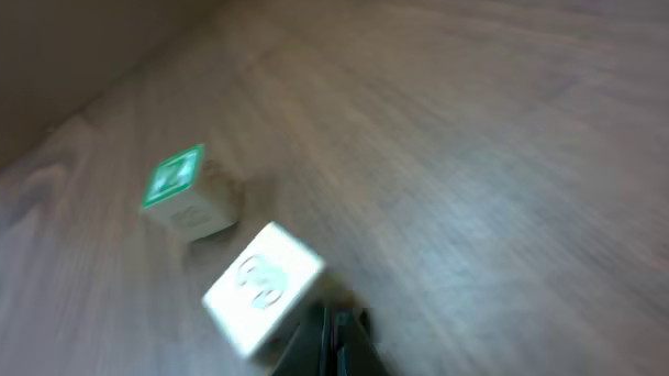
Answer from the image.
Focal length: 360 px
Depth-wise, of the pale cube at (263, 288) and the green-faced cube at (187, 195), the nearer is the pale cube.
The distance from the camera to pixel (293, 121) is 20.1 cm.
Comparing how far pixel (132, 361) and pixel (486, 169) are from the camera, the farther is pixel (132, 361).
The distance between the lens and the tabletop at (511, 122) is 13.1 cm.
The distance between the lens and pixel (338, 58) is 22.2 cm.
The range from the camera to pixel (419, 135) is 14.9 cm.
Pixel (242, 334) sits 8.0 cm from the camera.
Pixel (405, 174) appears at a camera distance of 13.9 cm.
